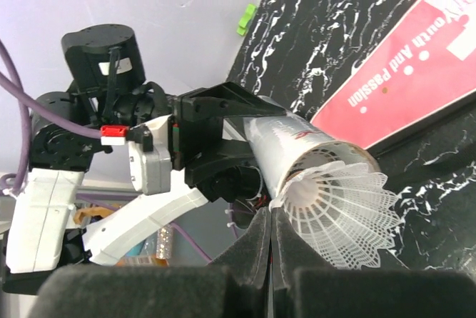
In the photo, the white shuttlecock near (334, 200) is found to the right of the gripper.
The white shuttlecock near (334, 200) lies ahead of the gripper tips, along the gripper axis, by 4 cm.
